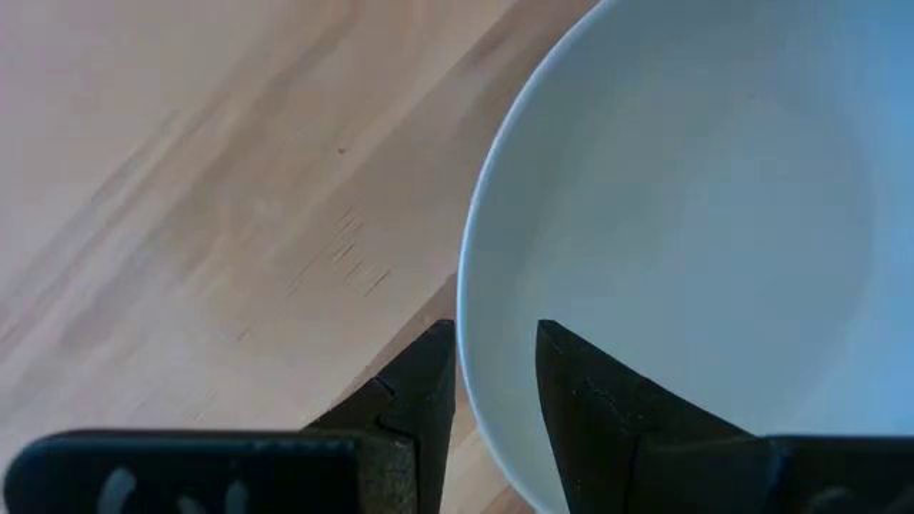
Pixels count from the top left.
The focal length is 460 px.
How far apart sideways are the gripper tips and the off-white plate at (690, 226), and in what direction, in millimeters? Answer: Close to 70 mm to the right.
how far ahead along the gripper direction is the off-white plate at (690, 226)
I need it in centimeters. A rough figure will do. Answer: Approximately 6 cm.
